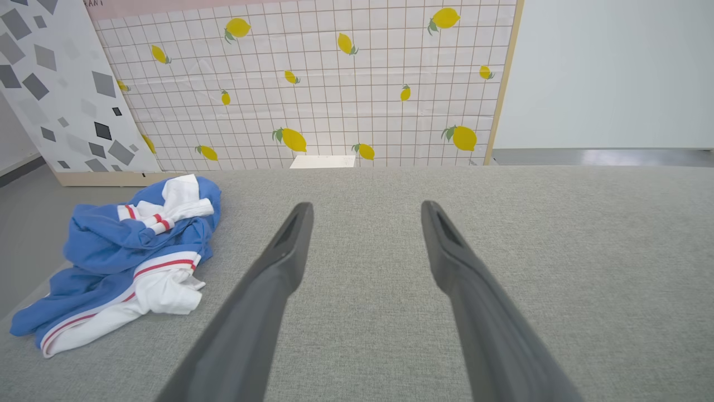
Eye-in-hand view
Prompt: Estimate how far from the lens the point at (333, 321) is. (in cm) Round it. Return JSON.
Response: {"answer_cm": 22}

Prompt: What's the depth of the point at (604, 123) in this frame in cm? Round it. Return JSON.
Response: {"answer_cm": 101}

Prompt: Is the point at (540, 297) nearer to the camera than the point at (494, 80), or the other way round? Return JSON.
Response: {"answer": "point at (540, 297)"}

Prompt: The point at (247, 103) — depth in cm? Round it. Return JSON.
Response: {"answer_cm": 91}

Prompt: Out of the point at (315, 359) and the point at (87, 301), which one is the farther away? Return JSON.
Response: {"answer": "point at (87, 301)"}

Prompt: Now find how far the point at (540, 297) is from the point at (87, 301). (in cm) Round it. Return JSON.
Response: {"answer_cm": 41}

